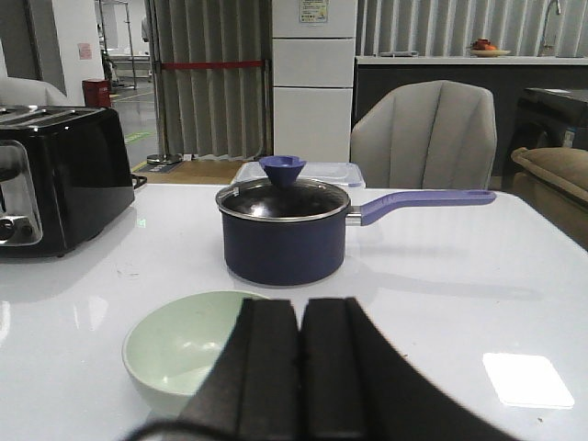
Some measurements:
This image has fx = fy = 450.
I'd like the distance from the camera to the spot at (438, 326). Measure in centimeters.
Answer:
Around 47.3 centimeters
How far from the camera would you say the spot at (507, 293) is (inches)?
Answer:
Around 21.1 inches
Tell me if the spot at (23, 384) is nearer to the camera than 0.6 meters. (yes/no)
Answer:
Yes
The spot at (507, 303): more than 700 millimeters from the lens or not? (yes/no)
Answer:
No
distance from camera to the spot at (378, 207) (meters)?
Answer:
Around 0.572 meters
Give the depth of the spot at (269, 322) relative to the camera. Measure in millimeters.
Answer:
Around 103 millimeters
